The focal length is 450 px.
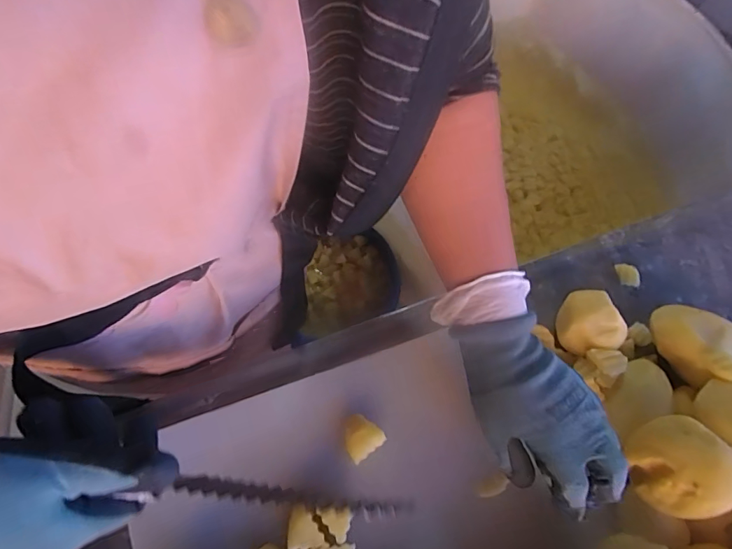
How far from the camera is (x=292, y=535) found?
0.303 m

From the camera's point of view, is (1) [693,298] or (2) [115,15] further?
(1) [693,298]

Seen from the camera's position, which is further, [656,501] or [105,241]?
[656,501]

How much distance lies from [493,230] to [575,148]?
93.6 centimetres

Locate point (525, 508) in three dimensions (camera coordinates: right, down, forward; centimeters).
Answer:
(12.7, 18.7, 34.3)

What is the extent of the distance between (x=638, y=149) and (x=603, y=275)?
2.594ft

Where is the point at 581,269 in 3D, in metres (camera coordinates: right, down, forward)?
(0.221, -0.002, 0.468)

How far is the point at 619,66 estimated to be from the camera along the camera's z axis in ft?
3.795

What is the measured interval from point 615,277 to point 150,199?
450 mm

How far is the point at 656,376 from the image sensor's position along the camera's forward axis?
374 mm

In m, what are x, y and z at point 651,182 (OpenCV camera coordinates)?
(0.634, -0.198, 1.034)

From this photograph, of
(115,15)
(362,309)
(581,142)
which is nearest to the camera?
(115,15)

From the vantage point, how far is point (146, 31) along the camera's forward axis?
14.6 centimetres

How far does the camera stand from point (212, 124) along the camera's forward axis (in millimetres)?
166

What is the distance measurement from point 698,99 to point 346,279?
0.838m

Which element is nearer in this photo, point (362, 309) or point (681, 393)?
point (681, 393)

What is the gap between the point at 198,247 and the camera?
0.193 metres

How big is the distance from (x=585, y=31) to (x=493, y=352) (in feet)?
3.978

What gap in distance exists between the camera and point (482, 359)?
0.309 meters

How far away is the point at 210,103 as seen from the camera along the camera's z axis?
16.2 cm

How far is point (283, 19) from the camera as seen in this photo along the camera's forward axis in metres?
0.157

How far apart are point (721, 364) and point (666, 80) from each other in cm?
94.7

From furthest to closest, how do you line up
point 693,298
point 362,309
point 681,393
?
point 362,309
point 693,298
point 681,393
